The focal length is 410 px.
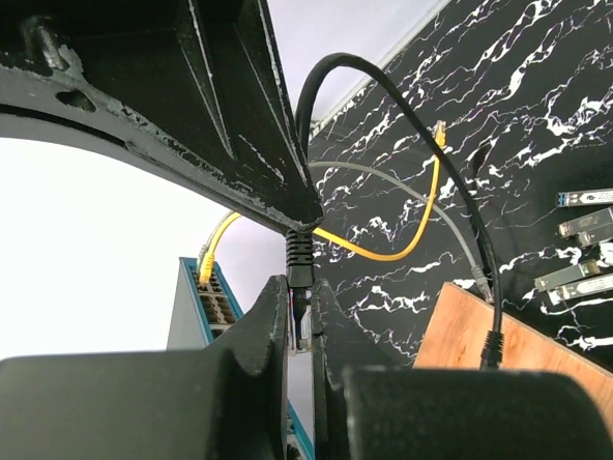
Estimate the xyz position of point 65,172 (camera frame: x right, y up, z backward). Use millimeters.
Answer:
(-370, 88, -618)

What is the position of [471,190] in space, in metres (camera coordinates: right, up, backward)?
(0.202, 0.049, -0.494)

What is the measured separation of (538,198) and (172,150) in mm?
415

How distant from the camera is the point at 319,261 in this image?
0.77 m

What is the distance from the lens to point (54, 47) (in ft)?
0.31

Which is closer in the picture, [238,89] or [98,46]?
[98,46]

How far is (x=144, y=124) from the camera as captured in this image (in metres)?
0.11

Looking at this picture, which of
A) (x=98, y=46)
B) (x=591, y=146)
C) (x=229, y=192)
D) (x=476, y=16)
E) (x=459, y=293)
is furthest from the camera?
(x=476, y=16)

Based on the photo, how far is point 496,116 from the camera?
18.72 inches

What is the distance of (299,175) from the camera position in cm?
13.5

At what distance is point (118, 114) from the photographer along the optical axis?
105mm

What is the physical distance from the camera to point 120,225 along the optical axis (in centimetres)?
63.5

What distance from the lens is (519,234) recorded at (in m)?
0.43

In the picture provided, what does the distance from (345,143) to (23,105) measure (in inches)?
26.25

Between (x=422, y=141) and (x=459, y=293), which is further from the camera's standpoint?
(x=422, y=141)

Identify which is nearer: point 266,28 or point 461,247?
point 266,28

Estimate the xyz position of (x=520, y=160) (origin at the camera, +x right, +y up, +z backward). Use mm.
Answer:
(236, 77, -443)

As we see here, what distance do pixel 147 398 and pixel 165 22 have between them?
11.4 centimetres

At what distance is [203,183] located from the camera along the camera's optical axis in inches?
5.11

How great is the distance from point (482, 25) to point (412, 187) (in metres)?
0.22

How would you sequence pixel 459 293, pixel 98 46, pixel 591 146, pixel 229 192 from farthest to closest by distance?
pixel 459 293 > pixel 591 146 > pixel 229 192 > pixel 98 46

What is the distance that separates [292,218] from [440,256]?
431mm
